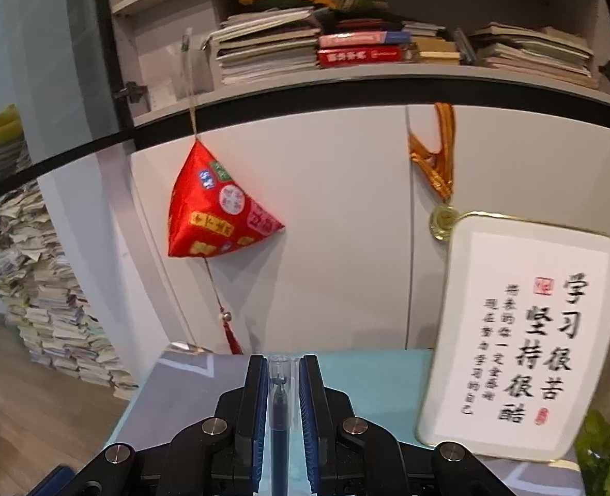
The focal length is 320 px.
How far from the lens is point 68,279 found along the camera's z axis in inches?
30.92

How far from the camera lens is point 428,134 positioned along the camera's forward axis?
46.0 cm

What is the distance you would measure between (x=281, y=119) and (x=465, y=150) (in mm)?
302

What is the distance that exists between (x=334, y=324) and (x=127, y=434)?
460 mm

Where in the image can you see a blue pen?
(279, 446)

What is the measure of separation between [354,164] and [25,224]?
993mm

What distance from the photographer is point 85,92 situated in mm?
434

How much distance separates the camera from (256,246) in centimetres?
60.2

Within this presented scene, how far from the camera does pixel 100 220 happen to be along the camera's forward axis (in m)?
0.55

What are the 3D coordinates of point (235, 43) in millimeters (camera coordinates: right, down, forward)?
(-116, -375, 483)

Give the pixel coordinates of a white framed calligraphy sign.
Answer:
(523, 342)

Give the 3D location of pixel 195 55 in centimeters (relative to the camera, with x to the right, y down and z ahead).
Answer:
(-19.3, -36.6, 49.0)

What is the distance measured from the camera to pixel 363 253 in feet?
1.89

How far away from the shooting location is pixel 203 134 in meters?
0.51

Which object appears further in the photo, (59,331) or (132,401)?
(59,331)

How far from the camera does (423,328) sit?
63.3 cm

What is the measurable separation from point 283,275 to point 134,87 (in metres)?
0.49

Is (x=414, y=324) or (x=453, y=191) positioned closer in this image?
(x=453, y=191)

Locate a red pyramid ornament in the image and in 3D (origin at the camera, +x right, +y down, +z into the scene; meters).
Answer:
(218, 209), at (-0.128, -0.058, 0.460)

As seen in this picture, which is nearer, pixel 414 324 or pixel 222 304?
pixel 414 324
